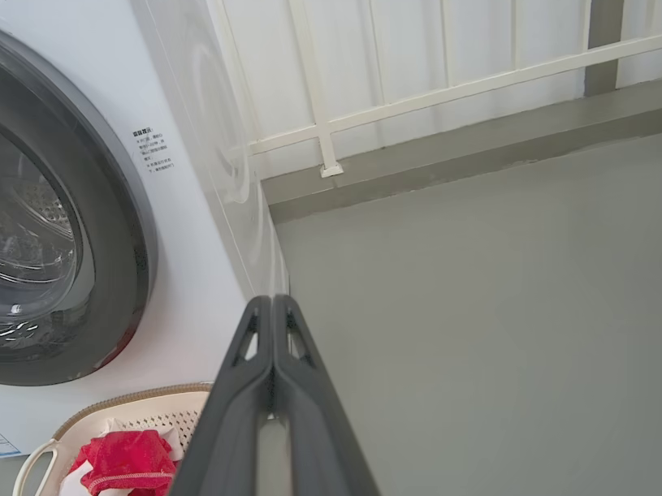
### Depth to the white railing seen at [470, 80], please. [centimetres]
Approx. 141.9 cm.

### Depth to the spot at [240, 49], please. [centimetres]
Approx. 131.3 cm.

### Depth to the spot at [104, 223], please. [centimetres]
Approx. 41.3 cm.

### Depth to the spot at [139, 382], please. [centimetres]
Approx. 58.2 cm.

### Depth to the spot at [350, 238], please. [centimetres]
Approx. 118.5 cm.

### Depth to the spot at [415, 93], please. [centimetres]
Approx. 143.2 cm.

